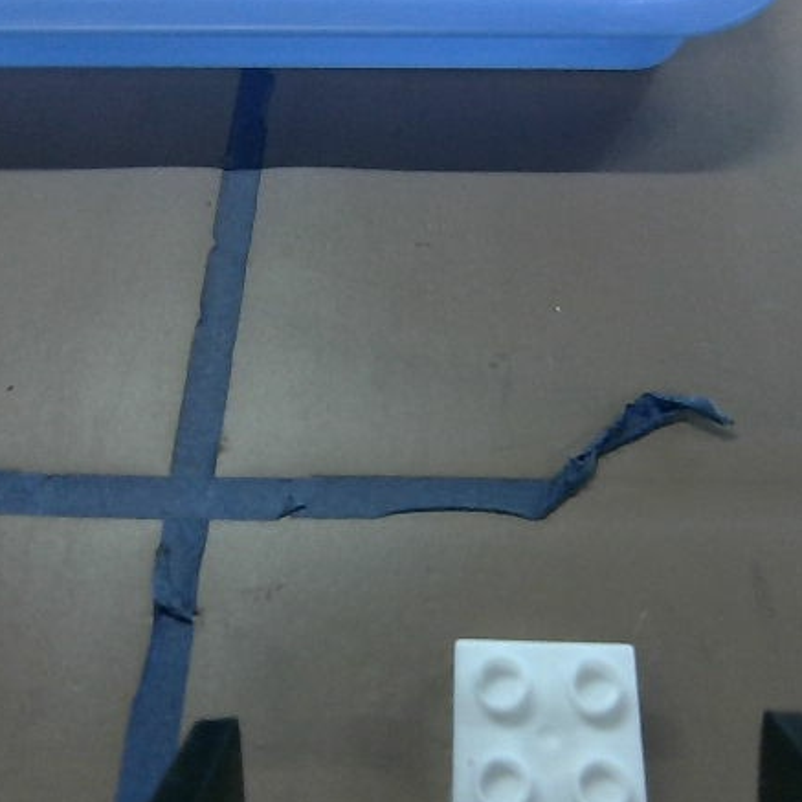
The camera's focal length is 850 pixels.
Where does the tray at x=303, y=33 sit laterally compared with the fingertips? Roughly is fine. Say it as you would aloud.

four centimetres left

In the wrist camera, up or down from the end effector centerline, how far is the tray at x=303, y=33? Roughly is fine. Say it as you would aloud.

fifteen centimetres up

How far must the jaws travel forward to reach the level of the tray at x=303, y=33? Roughly is fine. Say it as you would aloud.

six centimetres

